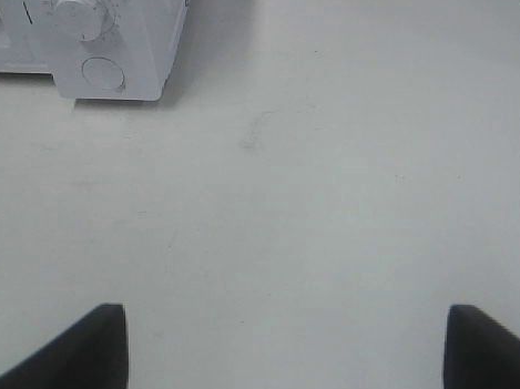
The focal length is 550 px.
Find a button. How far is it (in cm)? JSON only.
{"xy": [102, 72], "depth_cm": 48.9}
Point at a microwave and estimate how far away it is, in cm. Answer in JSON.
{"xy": [94, 20], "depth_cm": 43.3}
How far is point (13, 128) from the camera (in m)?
0.509
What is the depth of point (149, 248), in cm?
42.2
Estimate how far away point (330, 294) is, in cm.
39.7
